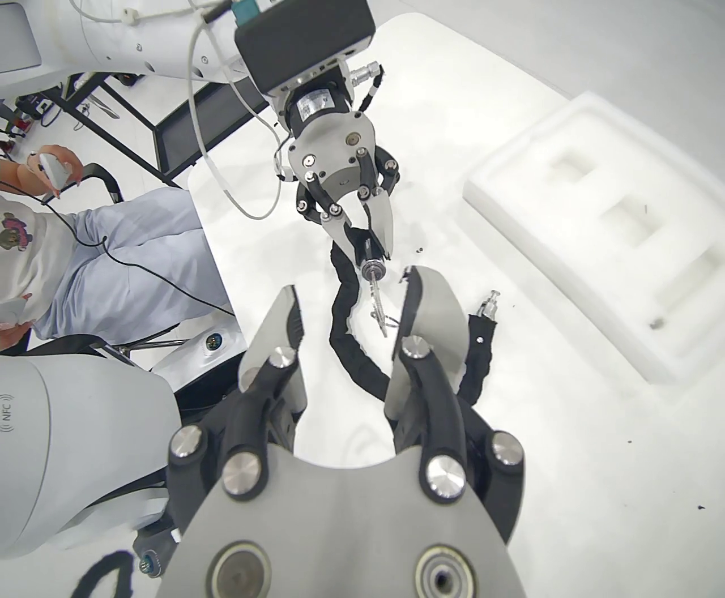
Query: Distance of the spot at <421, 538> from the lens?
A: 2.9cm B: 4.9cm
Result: B: 4.9cm
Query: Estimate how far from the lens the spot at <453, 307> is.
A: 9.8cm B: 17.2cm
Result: A: 9.8cm
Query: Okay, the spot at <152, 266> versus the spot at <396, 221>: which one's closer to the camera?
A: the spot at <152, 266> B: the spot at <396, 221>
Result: B: the spot at <396, 221>
